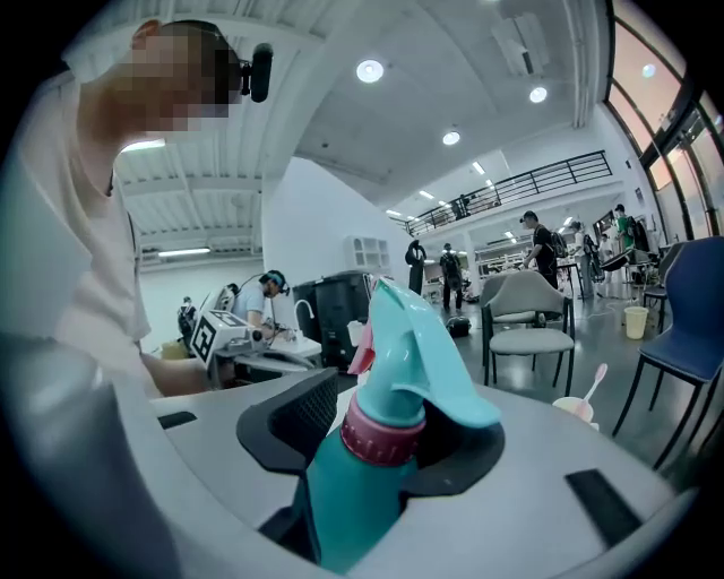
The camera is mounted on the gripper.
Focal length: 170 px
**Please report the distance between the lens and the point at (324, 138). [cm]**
402.3 cm

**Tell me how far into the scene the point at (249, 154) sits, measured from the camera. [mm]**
1439 mm

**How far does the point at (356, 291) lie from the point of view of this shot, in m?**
1.722 m

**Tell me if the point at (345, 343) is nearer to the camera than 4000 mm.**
yes

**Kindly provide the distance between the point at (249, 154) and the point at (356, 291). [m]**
2.039 m

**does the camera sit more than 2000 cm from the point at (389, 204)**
no

